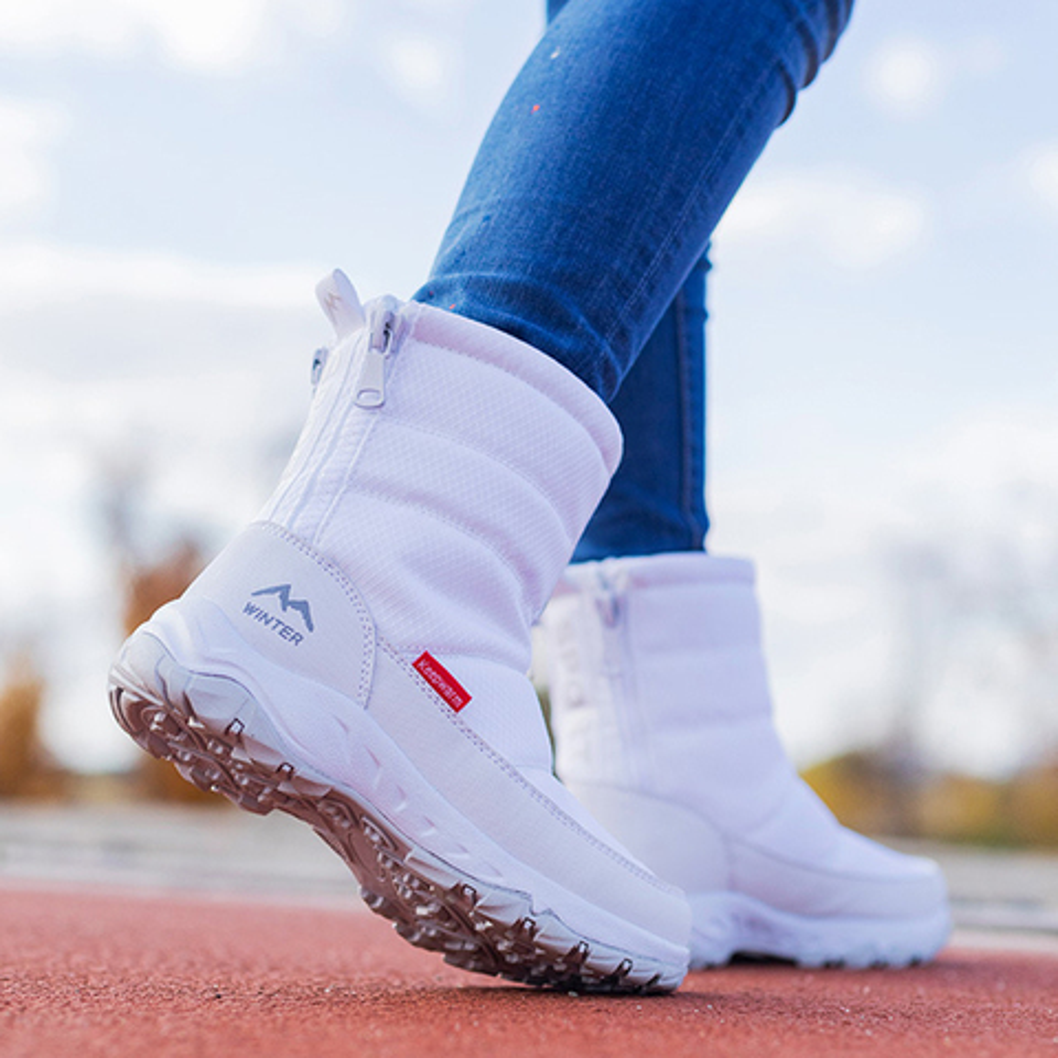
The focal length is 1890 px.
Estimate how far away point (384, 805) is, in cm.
75.3
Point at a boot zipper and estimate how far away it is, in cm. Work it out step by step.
Pixel: (620, 668)
Endpoints: (605, 563), (633, 785)
Size in the image = √((633 − 605)² + (785 − 563)²) = 224 px
Actual size ≈ 12.5 cm
Distance = focal length × actual size / size in the image = 1890 × 12.5 / 224 = 105.5 cm
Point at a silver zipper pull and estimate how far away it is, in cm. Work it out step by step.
Pixel: (375, 364)
Endpoints: (366, 406), (386, 314)
Size in the image = √((386 − 366)² + (406 − 314)²) = 94 px
Actual size ≈ 4.0 cm
Distance = focal length × actual size / size in the image = 1890 × 4.0 / 94 = 80.4 cm
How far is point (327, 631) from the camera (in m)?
0.76
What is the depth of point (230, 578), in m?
0.77
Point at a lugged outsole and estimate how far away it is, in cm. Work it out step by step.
Pixel: (371, 847)
Endpoints: (111, 684), (671, 988)
Size in the image = √((671 − 111)² + (988 − 684)²) = 637 px
Actual size ≈ 25.5 cm
Distance = focal length × actual size / size in the image = 1890 × 25.5 / 637 = 75.7 cm
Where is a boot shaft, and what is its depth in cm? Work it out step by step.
Pixel: (444, 472)
Endpoints: (342, 278), (519, 666)
Size in the image = √((519 − 342)² + (666 − 278)²) = 426 px
Actual size ≈ 17.8 cm
Distance = focal length × actual size / size in the image = 1890 × 17.8 / 426 = 79.0 cm
